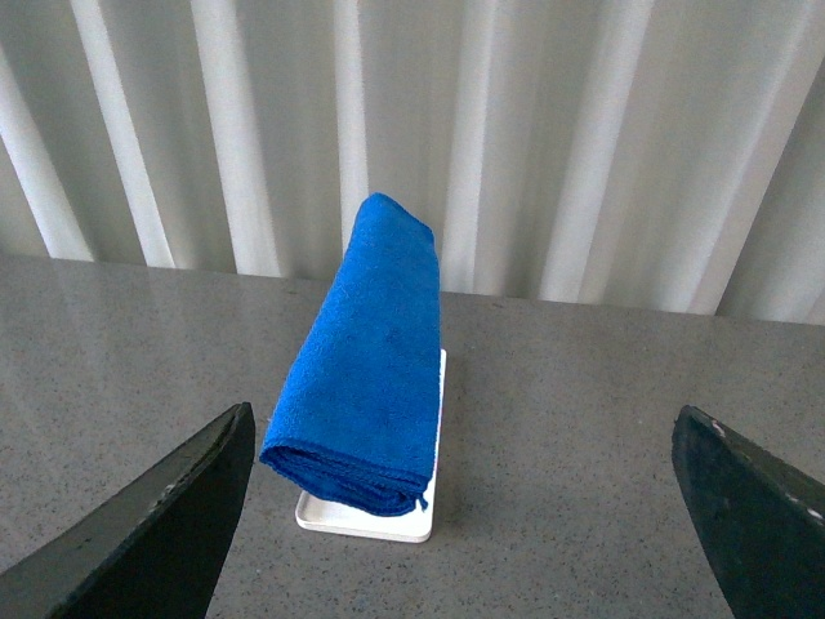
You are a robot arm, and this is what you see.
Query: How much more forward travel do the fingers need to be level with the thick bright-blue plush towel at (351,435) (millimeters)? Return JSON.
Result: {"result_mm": 142}
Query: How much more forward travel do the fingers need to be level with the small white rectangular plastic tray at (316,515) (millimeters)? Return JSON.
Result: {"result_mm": 199}
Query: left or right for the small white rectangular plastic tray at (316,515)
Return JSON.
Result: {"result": "left"}
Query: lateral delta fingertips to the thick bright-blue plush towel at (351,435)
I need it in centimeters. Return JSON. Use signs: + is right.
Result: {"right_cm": -4.3}
